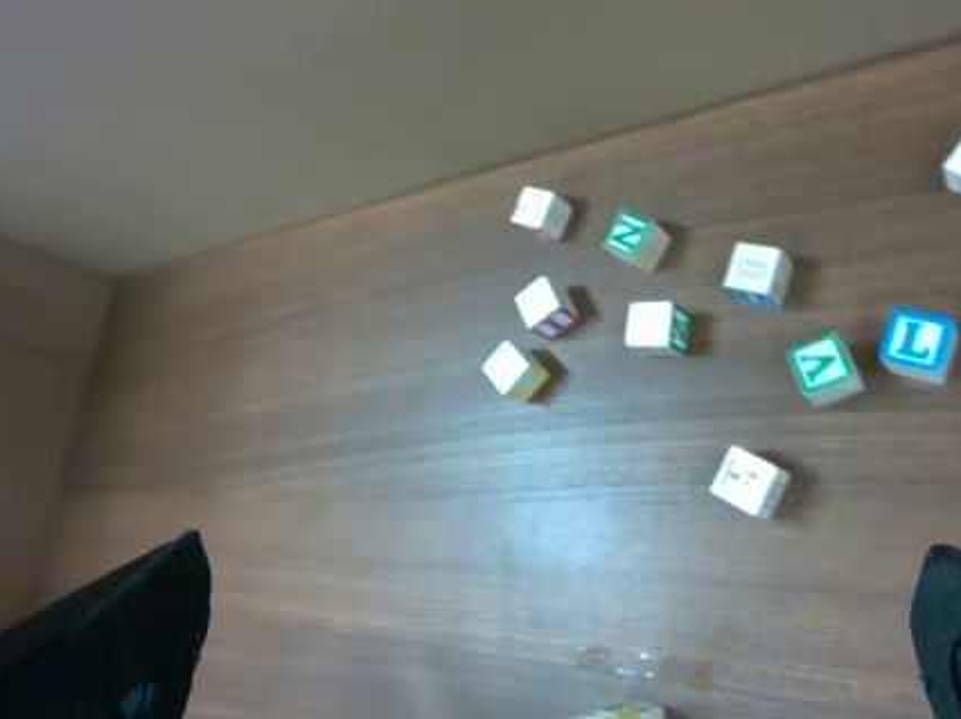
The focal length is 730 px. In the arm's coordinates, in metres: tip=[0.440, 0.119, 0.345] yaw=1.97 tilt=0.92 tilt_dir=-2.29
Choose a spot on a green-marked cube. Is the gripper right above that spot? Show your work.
Green-marked cube: pixel (822, 361)
Spot straight below the gripper: (902, 594)
Offset right in the image ≈ -0.021 m
Offset up in the image ≈ 0.123 m
Image right, in the arm's axes = (cos(yaw), sin(yaw)) = (cos(1.97), sin(1.97)) = (-0.389, 0.921)
Image up, in the arm's axes = (-sin(yaw), cos(yaw)) = (-0.921, -0.389)
Move = offset right * image right + offset up * image up = -0.021 * (-0.389, 0.921) + 0.123 * (-0.921, -0.389) = (-0.105, -0.067) m
Target = tip + move = (0.440, 0.119) + (-0.105, -0.067) = (0.335, 0.052) m
Length of the move = sqrt((-0.105)^2 + (-0.067)^2) = 0.125 m
Lined up (within 0.02 m)? 0.125 >= 0.02, so no
